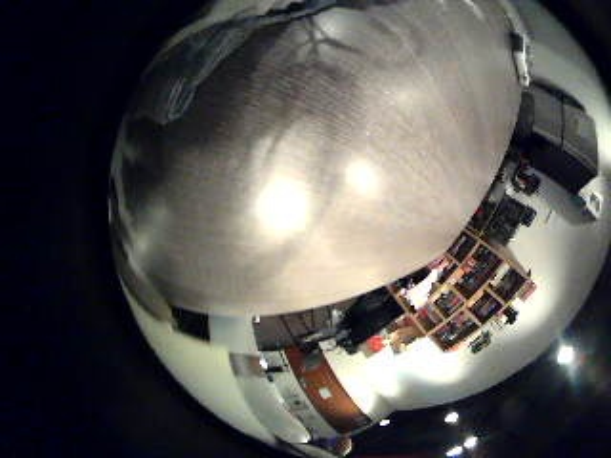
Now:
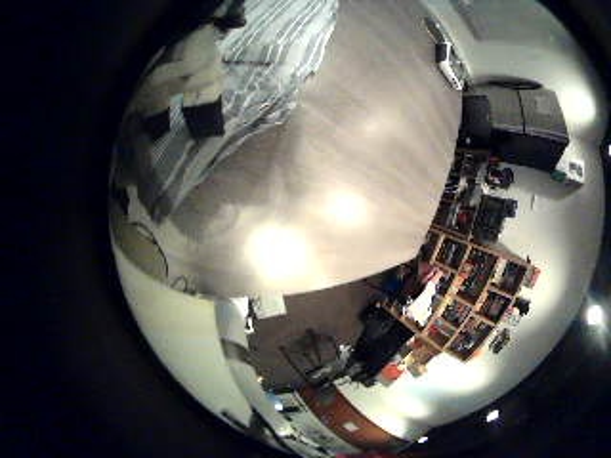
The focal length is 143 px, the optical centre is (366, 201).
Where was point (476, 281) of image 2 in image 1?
[475, 278]
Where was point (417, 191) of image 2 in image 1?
[473, 191]
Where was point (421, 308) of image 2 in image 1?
[420, 293]
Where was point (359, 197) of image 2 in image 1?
[428, 197]
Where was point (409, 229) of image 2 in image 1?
[451, 231]
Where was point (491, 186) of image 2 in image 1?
[515, 188]
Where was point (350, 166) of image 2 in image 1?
[433, 153]
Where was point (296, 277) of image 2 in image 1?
[326, 293]
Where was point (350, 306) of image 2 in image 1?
hidden
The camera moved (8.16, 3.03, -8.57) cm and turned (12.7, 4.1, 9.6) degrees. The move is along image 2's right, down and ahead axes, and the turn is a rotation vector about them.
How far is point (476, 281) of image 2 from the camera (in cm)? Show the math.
In image 1: (475, 278)
Lens distortion: too large to triangulate
Estimated depth ≈ 140.2 cm
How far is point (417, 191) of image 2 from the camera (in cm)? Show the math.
In image 1: (473, 191)
Lens distortion: too large to triangulate
Estimated depth ≈ 38.8 cm
